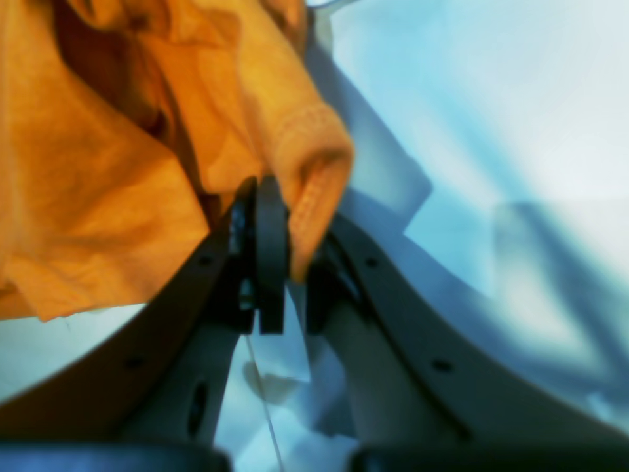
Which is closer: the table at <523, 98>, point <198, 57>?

The table at <523, 98>

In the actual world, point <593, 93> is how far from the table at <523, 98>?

Approx. 1.3cm

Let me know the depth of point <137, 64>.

Approx. 13.1cm

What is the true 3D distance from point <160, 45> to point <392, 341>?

Approx. 12.8cm

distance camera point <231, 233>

Approx. 9.1cm

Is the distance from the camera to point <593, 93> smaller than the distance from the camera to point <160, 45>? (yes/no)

Yes

